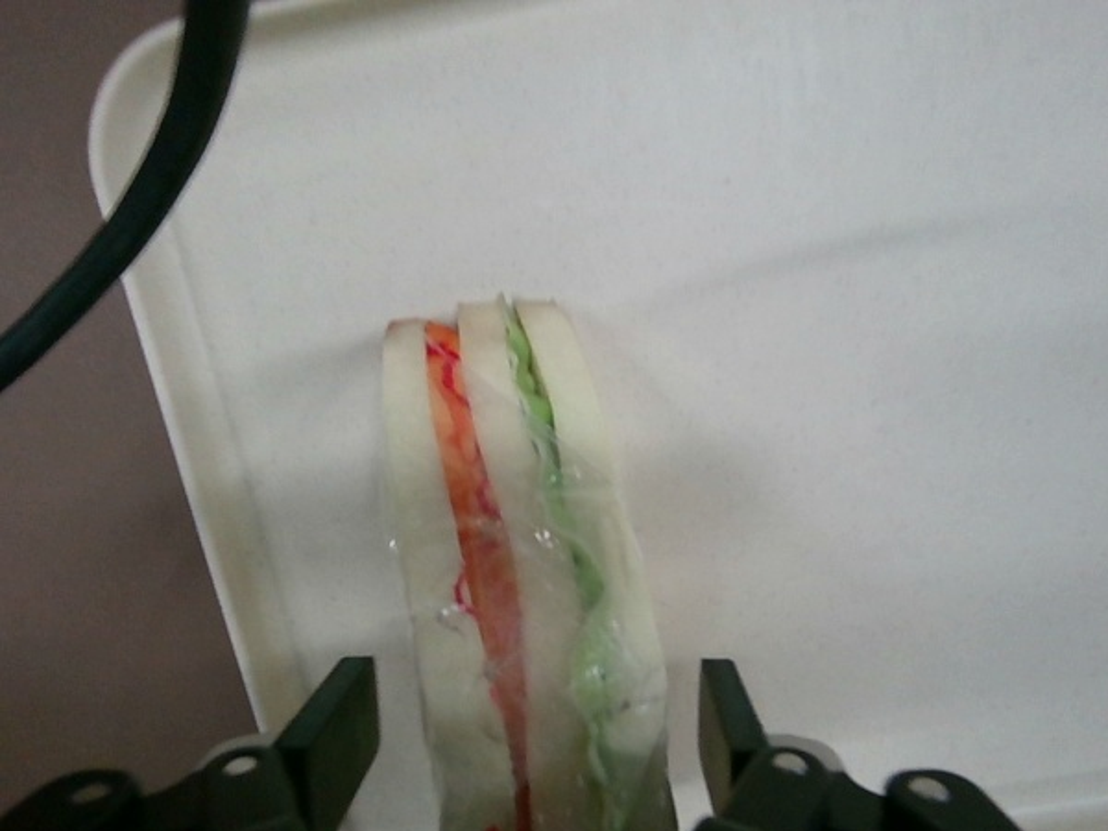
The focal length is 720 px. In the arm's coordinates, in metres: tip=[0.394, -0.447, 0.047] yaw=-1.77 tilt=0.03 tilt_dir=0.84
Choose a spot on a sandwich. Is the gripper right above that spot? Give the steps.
Sandwich: at (527, 612)
Going straight down, the gripper lands at: (542, 682)
Error right in the image: about -0.002 m
Error up in the image: about 0.023 m
Image right, in the arm's axes = (cos(yaw), sin(yaw)) = (cos(-1.77), sin(-1.77)) = (-0.198, -0.980)
Image up, in the arm's axes = (-sin(yaw), cos(yaw)) = (0.980, -0.198)
Move = error right * image right + error up * image up = -0.002 * (-0.198, -0.980) + 0.023 * (0.980, -0.198) = (0.023, -0.003) m
Target = tip + move = (0.394, -0.447) + (0.023, -0.003) = (0.417, -0.450) m
Length of the move = sqrt(0.023^2 + (-0.003)^2) = 0.023 m
Lined up (within 0.02 m)? 0.023 >= 0.02, so no
